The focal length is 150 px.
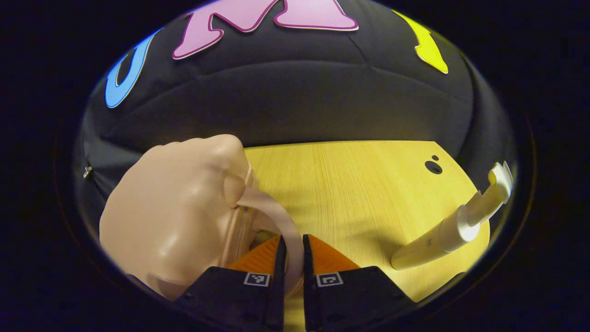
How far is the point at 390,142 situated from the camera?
1.209ft

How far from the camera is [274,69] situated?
0.730 feet

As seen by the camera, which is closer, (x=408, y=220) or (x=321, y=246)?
(x=321, y=246)

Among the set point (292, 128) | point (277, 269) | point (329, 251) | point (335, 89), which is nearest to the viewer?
point (277, 269)

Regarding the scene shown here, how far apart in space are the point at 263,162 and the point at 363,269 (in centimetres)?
33.7

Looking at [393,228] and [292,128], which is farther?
[292,128]

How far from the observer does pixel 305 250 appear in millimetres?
105

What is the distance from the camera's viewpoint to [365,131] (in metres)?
0.347

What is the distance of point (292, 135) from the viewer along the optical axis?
14.70 inches

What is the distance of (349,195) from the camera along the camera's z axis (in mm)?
267

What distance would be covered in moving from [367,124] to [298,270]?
0.368 m

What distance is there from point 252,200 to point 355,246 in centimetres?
18.2

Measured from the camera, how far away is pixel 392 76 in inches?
8.22

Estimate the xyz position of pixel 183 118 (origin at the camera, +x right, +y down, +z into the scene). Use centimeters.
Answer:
(-30.0, -15.4, 29.6)

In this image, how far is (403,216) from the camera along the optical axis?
8.29 inches

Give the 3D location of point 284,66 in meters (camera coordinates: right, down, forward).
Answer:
(-0.019, -0.220, 0.217)

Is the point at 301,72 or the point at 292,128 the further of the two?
the point at 292,128

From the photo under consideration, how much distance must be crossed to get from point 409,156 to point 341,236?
0.319m

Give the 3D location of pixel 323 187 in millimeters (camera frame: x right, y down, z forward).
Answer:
(59, 45, 289)

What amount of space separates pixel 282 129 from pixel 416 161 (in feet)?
1.255

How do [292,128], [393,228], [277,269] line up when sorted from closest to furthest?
[277,269] < [393,228] < [292,128]

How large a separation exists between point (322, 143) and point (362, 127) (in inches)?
4.62

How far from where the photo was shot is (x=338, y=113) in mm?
307
